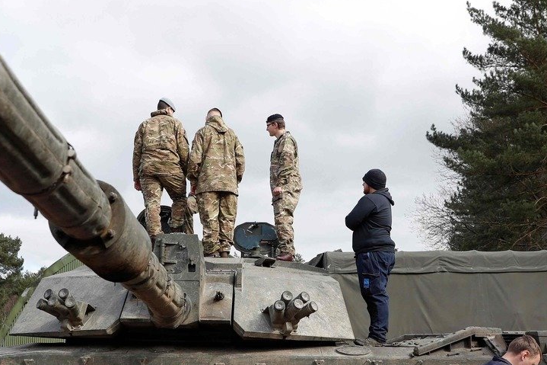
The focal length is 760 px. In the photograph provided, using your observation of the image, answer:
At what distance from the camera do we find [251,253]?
32.2 feet

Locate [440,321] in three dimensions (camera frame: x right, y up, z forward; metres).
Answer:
(3.58, -3.00, 16.22)

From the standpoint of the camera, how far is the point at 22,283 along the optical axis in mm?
39986

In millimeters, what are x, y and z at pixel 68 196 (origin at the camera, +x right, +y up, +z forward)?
(-1150, -82, 4206)

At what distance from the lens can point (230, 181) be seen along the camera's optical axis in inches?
380

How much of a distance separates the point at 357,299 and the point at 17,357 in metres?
9.73

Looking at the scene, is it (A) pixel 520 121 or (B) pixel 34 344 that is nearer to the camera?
(B) pixel 34 344

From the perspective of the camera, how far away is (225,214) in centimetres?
974

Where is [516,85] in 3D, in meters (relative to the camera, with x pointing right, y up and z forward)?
(7.96, 3.15, 25.30)

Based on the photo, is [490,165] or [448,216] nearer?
[490,165]

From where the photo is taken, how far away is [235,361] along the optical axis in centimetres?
739

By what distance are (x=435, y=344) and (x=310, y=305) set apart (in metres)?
1.42

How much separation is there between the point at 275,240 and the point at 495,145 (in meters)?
17.7

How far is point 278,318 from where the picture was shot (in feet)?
24.0

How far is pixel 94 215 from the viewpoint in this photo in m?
4.51

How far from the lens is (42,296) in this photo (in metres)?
8.28

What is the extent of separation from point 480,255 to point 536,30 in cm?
1234

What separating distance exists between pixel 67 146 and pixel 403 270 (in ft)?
42.7

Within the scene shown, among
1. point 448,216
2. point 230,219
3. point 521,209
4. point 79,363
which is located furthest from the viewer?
point 448,216

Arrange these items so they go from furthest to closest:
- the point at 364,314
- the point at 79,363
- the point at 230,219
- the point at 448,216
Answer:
the point at 448,216
the point at 364,314
the point at 230,219
the point at 79,363

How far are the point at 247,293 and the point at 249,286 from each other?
134 mm

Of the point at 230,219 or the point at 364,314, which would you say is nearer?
the point at 230,219

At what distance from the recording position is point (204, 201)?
9.66 metres
